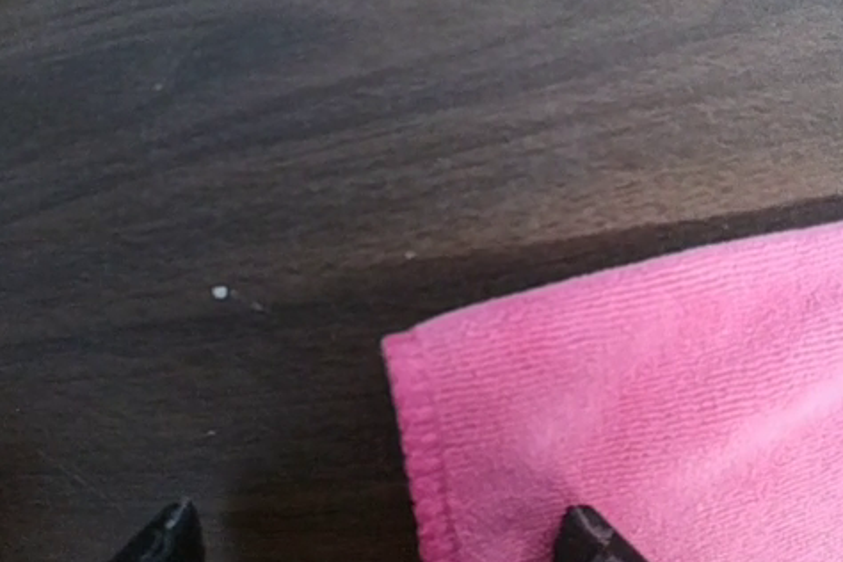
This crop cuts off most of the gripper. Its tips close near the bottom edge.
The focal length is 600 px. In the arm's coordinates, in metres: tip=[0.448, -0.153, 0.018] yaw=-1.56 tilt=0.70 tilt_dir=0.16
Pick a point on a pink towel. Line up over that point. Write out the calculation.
Pink towel: at (721, 395)
Where the gripper would land: (382, 532)
Error right in the image: about 0.061 m
Error up in the image: about 0.022 m
Image right, in the arm's axes = (cos(yaw), sin(yaw)) = (cos(-1.56), sin(-1.56)) = (0.011, -1.000)
Image up, in the arm's axes = (-sin(yaw), cos(yaw)) = (1.000, 0.011)
Move = error right * image right + error up * image up = 0.061 * (0.011, -1.000) + 0.022 * (1.000, 0.011) = (0.023, -0.061) m
New position = tip + move = (0.448, -0.153) + (0.023, -0.061) = (0.471, -0.214) m
Length of the move = sqrt(0.023^2 + (-0.061)^2) = 0.065 m
Lined up before the move (within 0.02 m)? 0.065 >= 0.02, so no
